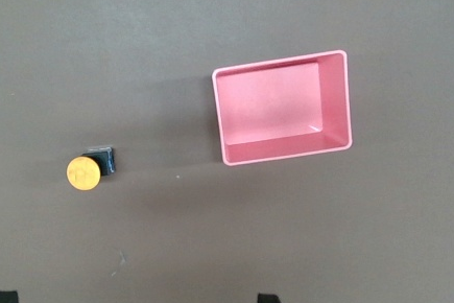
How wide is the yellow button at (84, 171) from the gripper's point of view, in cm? Side to side, the width of the yellow button at (84, 171) is about 3.7 cm.
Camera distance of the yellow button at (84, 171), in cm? Looking through the camera, the yellow button at (84, 171) is about 45.5 cm away.
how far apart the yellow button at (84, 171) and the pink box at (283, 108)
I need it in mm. In the real scene, the yellow button at (84, 171) and the pink box at (283, 108) are separated by 259 mm, point to point.
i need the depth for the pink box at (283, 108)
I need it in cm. The camera sees the pink box at (283, 108) at a depth of 51.1 cm.
